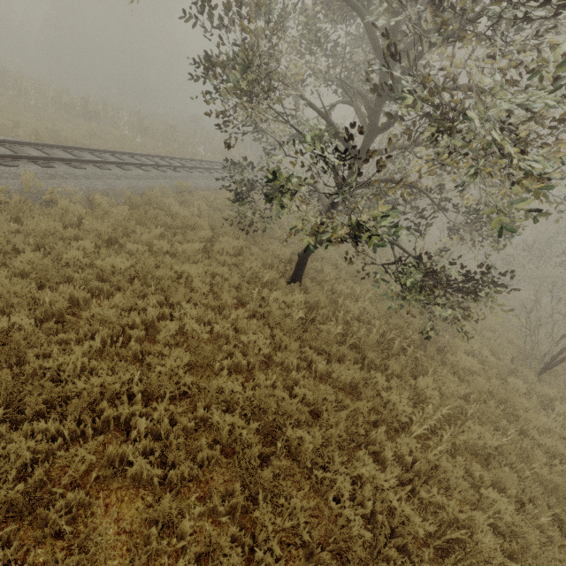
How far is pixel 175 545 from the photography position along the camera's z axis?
10.1 feet

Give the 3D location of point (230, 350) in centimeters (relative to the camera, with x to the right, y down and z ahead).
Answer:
(-105, 134, 562)

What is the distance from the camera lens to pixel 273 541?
3.21 m

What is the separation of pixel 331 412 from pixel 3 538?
418 cm

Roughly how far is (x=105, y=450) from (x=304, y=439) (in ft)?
8.67

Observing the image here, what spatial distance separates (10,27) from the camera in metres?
33.8

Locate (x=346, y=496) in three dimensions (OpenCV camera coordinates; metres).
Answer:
(0.79, 2.68, 3.55)

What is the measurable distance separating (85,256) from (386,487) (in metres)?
7.32

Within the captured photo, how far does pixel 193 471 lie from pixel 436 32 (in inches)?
270

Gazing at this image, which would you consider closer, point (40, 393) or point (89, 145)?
point (40, 393)

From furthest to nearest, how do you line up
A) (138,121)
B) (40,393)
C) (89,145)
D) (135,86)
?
(135,86) → (138,121) → (89,145) → (40,393)

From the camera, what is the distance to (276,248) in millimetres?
10562

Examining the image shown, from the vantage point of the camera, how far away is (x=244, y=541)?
10.5ft

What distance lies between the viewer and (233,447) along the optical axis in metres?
3.86

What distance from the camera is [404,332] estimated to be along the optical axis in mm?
8398

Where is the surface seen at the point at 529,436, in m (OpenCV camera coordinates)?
(5.64, 3.51, 6.48)

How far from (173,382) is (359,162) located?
6694mm

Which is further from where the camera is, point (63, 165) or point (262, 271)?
point (63, 165)

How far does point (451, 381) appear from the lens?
6887 mm

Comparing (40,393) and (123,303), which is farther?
(123,303)

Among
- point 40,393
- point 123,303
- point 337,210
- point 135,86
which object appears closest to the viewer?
point 40,393
